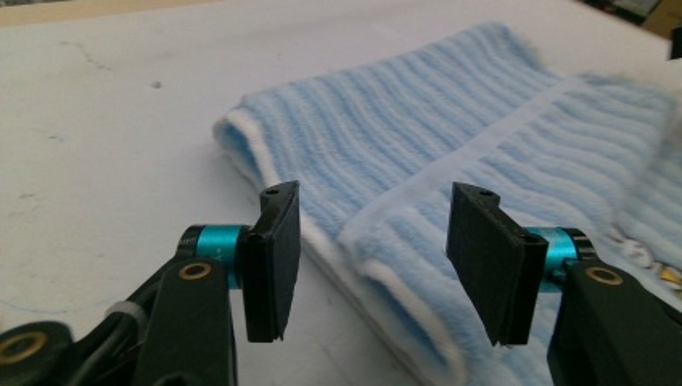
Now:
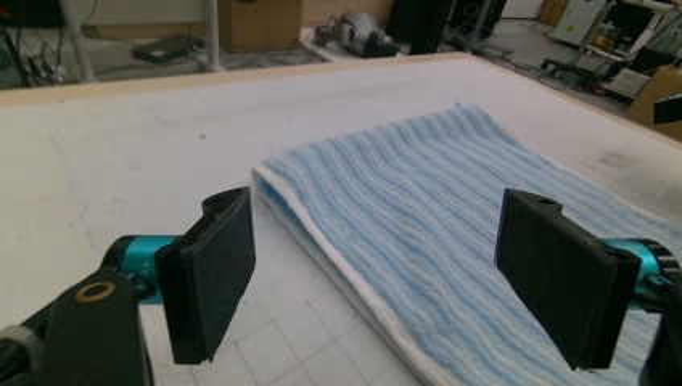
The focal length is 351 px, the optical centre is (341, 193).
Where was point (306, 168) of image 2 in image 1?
[305, 129]
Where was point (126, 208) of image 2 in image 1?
[41, 207]
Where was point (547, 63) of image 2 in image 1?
out of view
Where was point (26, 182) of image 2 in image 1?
out of view
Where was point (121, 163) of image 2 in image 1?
[34, 132]
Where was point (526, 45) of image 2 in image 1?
out of view
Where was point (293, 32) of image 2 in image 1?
out of view
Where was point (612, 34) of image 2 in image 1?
out of view
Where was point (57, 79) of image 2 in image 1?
out of view
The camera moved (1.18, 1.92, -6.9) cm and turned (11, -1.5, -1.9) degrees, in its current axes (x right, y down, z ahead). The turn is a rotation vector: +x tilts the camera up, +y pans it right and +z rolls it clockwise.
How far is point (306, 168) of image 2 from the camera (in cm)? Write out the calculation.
Match in image 1: (305, 129)
Lens distortion: small
Without the rotation = (305, 129) rotated by (-11, 1.5, 1.9) degrees = (316, 196)
Shift in y = 196 − 168 = 28 px
Pixels from centre = 196 − 193 = 3 px
Depth = (focal length × move down − pixels from centre × move ahead) ÷ shift = (351 × 1.92 − 3 × (-6.9)) ÷ 28 = (673.92 − (-20.7)) ÷ 28 = 694.62 ÷ 28 = 24.8 cm
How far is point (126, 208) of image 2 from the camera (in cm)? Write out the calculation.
Match in image 1: (41, 207)
Lens distortion: small
Without the rotation = (41, 207) rotated by (-11, 1.5, 1.9) degrees = (48, 265)
Shift in x = 48 − 126 = -78 px
Pixels from centre = 48 − 341 = -293 px
Depth = (focal length × move right − pixels from centre × move ahead) ÷ shift = (351 × 1.18 − (-293) × (-6.9)) ÷ (-78) = (414.18 − 2021.7) ÷ (-78) = -1607.52 ÷ (-78) = 20.6 cm
